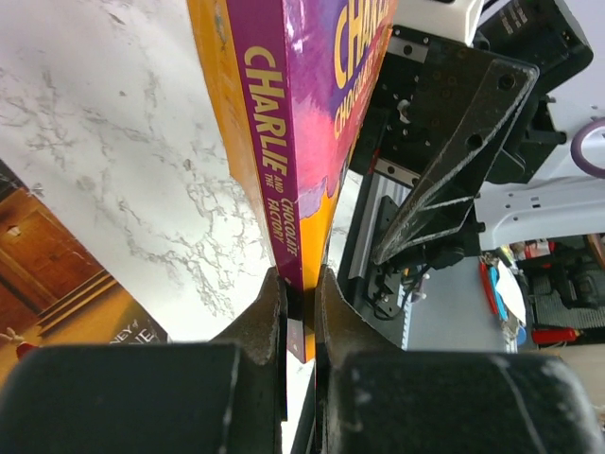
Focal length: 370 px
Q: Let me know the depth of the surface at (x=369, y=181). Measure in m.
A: Depth: 0.608 m.
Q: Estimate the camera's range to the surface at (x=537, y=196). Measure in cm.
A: Looks like 43.9 cm.
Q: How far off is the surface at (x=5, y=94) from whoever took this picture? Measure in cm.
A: Roughly 26.2 cm from the viewpoint.
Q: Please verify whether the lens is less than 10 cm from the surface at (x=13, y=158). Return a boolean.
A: False
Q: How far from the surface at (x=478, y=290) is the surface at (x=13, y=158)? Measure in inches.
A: About 32.5 in.
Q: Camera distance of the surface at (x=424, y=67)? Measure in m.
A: I'd say 0.222 m.
